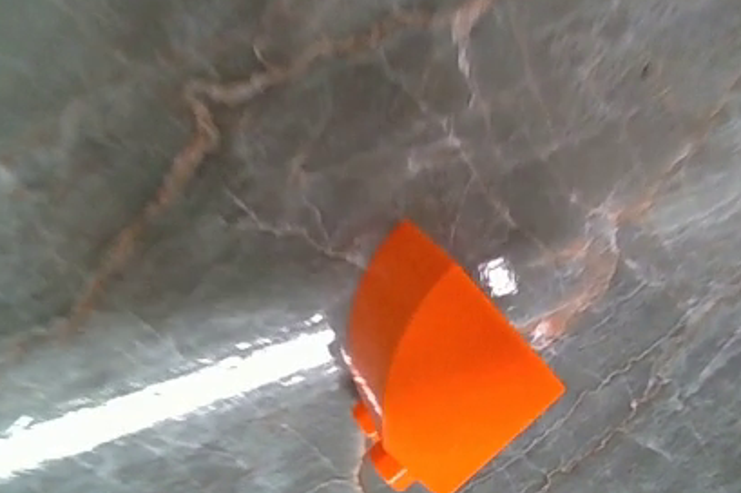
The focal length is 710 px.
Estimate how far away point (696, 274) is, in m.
0.16
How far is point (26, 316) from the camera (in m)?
0.12
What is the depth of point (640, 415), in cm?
16.8
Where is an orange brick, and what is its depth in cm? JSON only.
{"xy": [444, 365], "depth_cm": 11.3}
